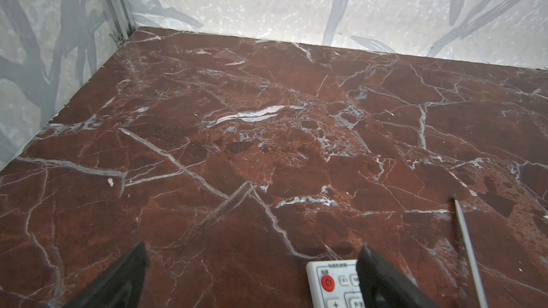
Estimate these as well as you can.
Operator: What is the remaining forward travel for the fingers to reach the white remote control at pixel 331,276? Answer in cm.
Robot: 2.7
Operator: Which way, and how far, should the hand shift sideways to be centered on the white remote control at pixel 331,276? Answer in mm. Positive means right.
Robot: 55
